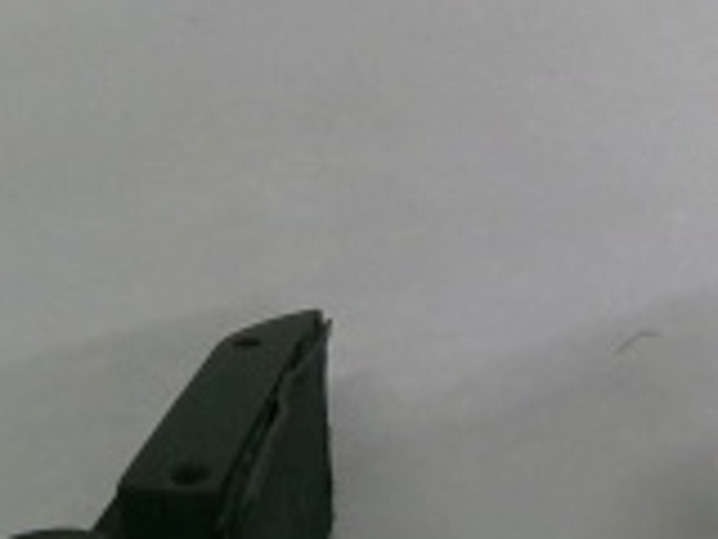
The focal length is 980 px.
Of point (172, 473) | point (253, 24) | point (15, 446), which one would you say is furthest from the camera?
point (253, 24)

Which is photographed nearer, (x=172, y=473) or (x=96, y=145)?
(x=172, y=473)

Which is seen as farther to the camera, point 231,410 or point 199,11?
point 199,11

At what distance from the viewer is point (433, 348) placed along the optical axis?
117 millimetres

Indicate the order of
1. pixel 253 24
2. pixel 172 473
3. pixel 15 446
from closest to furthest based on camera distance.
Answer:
pixel 172 473 < pixel 15 446 < pixel 253 24

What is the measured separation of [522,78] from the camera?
0.13 meters

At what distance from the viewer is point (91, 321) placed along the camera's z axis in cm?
11.9

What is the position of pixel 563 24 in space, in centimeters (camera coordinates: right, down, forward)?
(2.9, -3.4, 13.5)

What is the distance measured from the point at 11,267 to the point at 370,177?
4.4cm

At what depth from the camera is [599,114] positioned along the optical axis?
0.426ft

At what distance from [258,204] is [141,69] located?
0.02 meters

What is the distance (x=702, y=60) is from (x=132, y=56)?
77mm

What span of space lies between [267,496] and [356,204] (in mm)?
56

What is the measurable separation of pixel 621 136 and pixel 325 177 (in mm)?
40

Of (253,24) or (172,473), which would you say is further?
(253,24)

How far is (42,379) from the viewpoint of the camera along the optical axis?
0.12 m

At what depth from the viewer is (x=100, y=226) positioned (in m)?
0.12

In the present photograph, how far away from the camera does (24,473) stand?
4.40 inches

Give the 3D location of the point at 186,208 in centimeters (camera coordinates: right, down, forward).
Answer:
(-2.1, -0.7, 12.4)

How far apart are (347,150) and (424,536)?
0.05 m

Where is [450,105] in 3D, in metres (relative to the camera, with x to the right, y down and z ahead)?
(0.013, -0.021, 0.130)

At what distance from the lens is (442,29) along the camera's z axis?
0.442 feet

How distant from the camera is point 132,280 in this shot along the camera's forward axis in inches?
4.75
